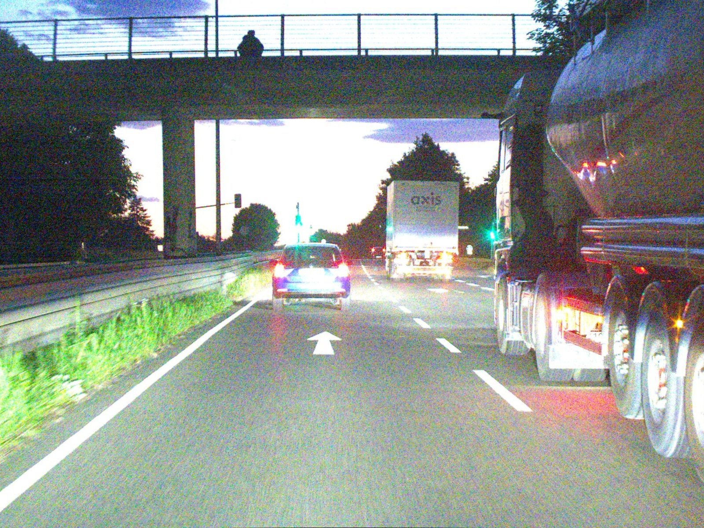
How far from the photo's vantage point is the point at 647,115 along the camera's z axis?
1115 centimetres

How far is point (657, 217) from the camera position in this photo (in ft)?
40.0

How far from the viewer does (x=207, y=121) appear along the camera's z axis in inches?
1580

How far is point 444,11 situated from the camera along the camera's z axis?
1394 inches

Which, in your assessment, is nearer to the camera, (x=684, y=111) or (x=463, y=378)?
(x=684, y=111)

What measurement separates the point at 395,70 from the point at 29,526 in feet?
93.0

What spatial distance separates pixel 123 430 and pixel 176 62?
2477cm

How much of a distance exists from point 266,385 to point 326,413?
2317mm

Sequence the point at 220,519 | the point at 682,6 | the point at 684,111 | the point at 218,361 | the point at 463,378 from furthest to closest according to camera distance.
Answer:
1. the point at 218,361
2. the point at 463,378
3. the point at 682,6
4. the point at 684,111
5. the point at 220,519

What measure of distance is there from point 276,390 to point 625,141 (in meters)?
4.43

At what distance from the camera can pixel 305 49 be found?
41502mm

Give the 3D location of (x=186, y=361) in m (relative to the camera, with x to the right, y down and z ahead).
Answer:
(-1.96, 1.14, 17.86)

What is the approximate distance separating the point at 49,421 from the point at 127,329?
5.81m

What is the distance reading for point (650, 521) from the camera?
8127 millimetres

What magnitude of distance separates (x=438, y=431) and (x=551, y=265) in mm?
6873

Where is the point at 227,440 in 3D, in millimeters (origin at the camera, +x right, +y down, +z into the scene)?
(-915, 1282, 11038)

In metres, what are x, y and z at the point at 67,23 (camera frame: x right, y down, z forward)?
(-6.75, -5.67, 35.78)

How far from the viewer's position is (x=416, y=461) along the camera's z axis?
10.1m

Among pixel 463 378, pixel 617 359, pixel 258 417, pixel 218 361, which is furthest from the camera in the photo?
pixel 218 361

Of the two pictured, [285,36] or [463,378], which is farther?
[285,36]

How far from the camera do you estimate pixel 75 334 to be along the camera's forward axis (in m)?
16.1

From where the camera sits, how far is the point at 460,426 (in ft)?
39.1

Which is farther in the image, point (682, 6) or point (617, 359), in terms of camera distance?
point (617, 359)
